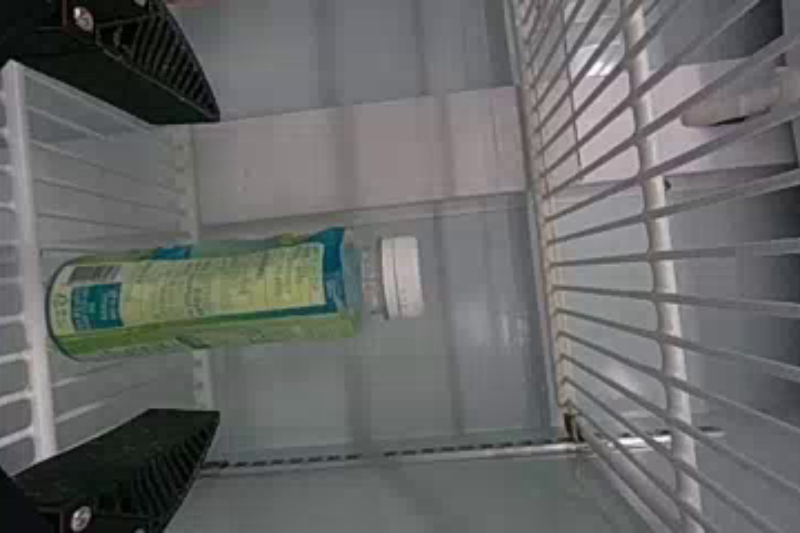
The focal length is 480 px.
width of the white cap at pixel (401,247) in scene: 0.02m
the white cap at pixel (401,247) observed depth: 0.23m
